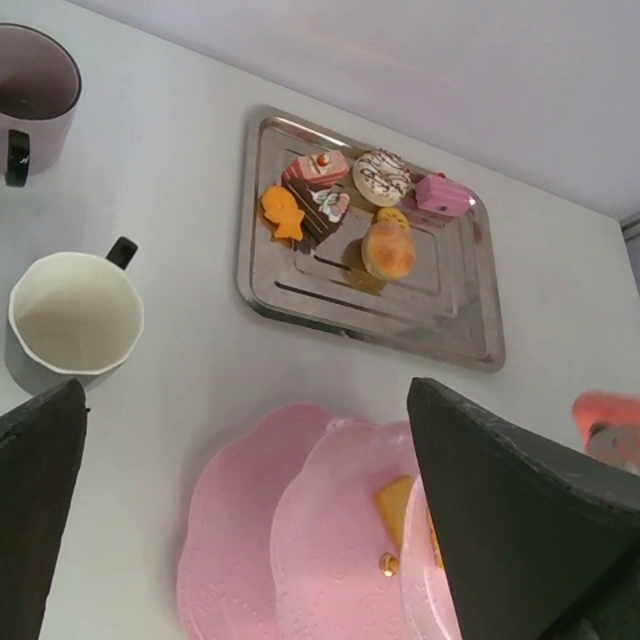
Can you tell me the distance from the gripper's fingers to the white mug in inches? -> About 12.1 in from the white mug.
